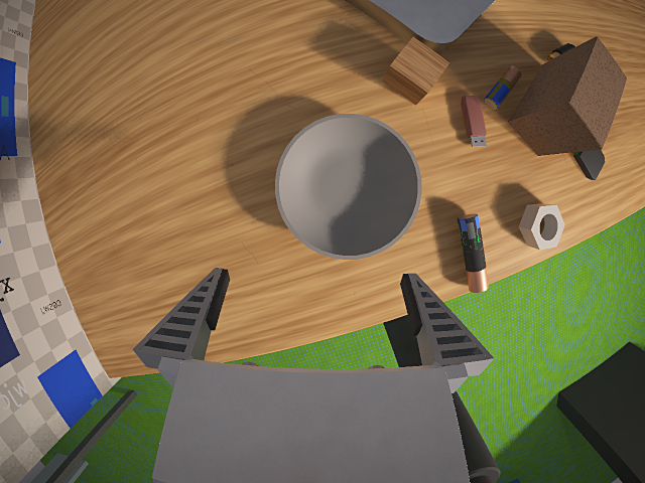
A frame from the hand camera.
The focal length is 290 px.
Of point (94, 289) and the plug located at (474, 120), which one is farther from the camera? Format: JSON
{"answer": "point (94, 289)"}
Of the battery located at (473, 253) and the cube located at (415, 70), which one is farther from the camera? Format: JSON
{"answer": "battery"}
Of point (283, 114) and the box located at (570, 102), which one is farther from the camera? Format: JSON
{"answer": "point (283, 114)"}
